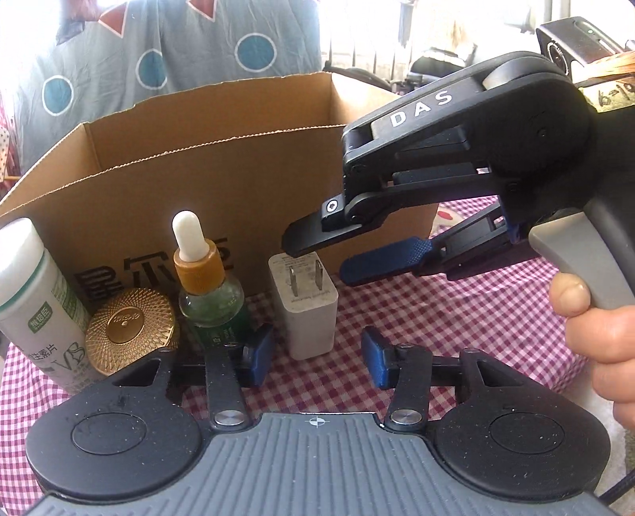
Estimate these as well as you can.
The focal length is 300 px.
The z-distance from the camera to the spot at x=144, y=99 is 109.0 cm.
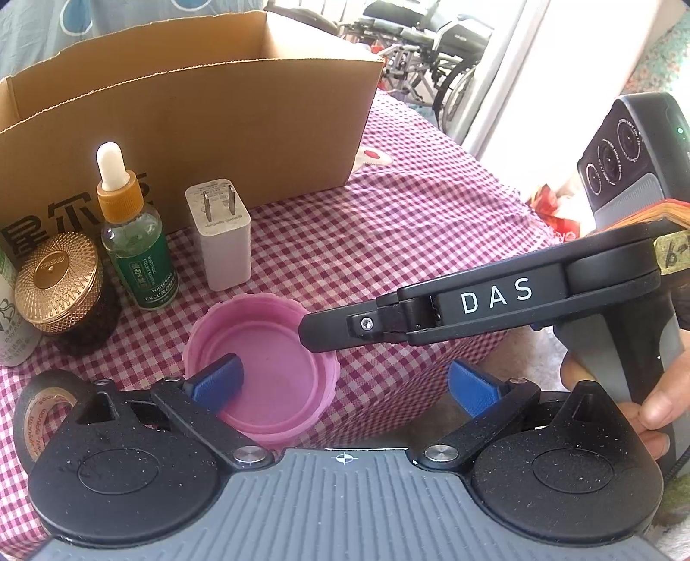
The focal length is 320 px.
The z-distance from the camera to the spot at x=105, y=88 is 9.4 cm.
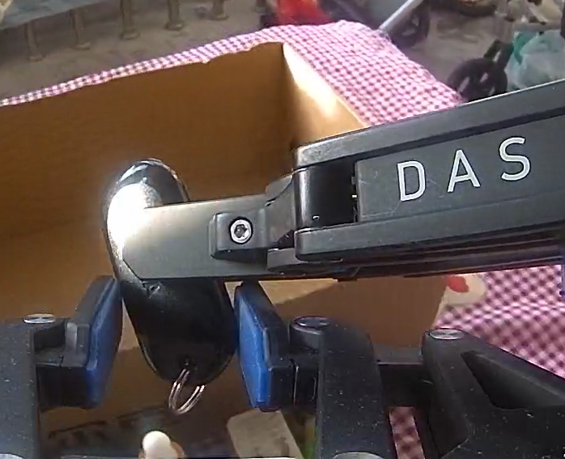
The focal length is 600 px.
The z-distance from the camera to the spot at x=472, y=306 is 38.5 cm.
